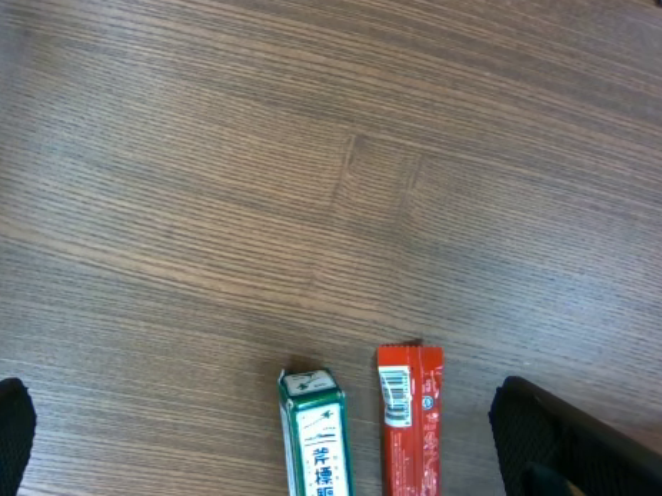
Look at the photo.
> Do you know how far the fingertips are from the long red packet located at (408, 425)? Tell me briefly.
Approximately 182mm.
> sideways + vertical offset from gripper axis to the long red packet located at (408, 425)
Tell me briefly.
The gripper should go 77mm to the right and 125mm down.
